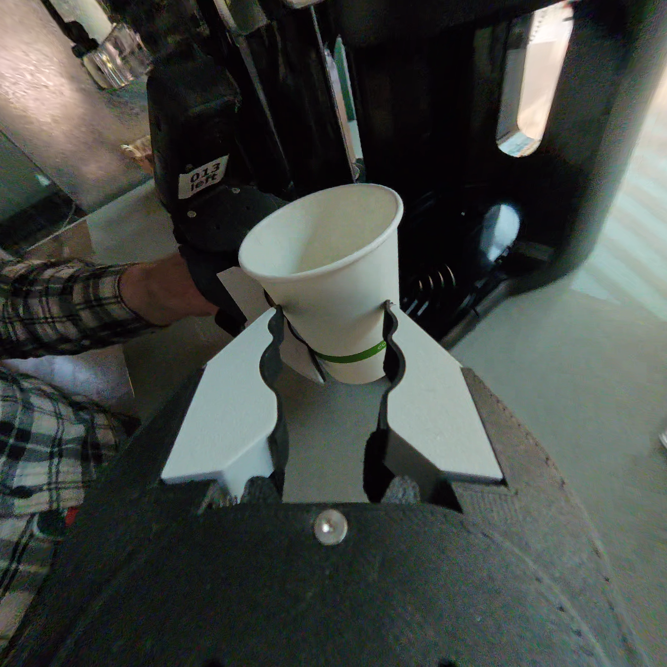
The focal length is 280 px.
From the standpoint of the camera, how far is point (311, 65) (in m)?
0.292

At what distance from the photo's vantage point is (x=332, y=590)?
4.2 cm

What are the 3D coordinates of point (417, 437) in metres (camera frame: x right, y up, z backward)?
(0.021, -0.026, -0.069)

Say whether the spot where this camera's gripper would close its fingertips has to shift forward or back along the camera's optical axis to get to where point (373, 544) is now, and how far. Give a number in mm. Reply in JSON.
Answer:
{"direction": "back", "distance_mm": 105}

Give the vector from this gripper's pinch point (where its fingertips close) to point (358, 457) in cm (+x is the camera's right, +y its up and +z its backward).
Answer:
(1.9, -11.0, -6.2)

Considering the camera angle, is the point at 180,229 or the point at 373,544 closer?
the point at 373,544

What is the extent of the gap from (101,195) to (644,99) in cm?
123.4

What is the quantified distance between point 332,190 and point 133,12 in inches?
11.21

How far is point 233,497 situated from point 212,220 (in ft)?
0.636

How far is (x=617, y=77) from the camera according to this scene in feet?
0.507

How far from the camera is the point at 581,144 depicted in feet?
0.594

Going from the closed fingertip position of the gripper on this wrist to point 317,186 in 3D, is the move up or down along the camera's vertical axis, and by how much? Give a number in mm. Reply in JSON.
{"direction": "up", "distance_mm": 185}

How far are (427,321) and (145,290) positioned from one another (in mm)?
259

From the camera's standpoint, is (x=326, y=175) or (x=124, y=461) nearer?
(x=124, y=461)

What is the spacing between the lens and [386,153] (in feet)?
1.094

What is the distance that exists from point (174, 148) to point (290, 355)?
0.133 m

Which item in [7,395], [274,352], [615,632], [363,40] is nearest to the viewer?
[615,632]

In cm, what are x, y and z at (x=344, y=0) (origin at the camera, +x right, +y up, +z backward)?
(0.7, 19.9, -16.7)

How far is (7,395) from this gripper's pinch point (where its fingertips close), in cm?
28.9

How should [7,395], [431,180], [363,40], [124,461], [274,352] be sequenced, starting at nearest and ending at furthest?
1. [124,461]
2. [274,352]
3. [363,40]
4. [7,395]
5. [431,180]

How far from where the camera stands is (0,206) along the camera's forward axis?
4247mm

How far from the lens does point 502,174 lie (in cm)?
32.0

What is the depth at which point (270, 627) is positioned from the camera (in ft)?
0.128

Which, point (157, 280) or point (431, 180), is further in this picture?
point (431, 180)

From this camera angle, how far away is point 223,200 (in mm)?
212

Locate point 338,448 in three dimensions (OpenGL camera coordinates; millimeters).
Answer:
(4, -91, -223)
